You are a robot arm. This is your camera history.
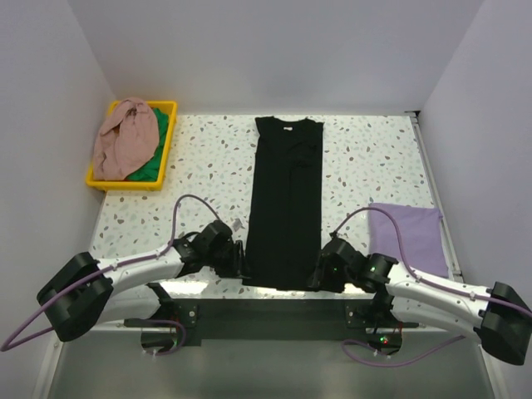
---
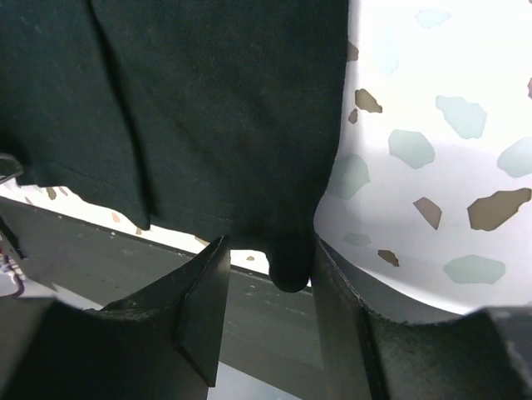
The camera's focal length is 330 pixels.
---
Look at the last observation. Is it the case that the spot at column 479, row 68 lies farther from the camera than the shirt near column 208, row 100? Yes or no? No
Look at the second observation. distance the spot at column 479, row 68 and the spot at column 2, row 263 Measured point to point, the spot at column 479, row 68 and the spot at column 2, row 263 are 22in apart.
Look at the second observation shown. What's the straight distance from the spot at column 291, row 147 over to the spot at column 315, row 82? distance from the spot at column 291, row 147 to the spot at column 315, row 82 is roughly 1in
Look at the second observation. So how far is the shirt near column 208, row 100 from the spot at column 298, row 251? The spot at column 298, row 251 lies at a distance from the shirt near column 208, row 100 of about 3in.
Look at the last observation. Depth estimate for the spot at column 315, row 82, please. The distance from the camera to the spot at column 315, row 82 is 4in.
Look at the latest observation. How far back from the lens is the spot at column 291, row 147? The distance between the lens and the spot at column 291, row 147 is 5in.
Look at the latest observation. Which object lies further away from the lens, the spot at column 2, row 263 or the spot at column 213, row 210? Comparing the spot at column 2, row 263 with the spot at column 213, row 210, the object at greater depth is the spot at column 2, row 263.
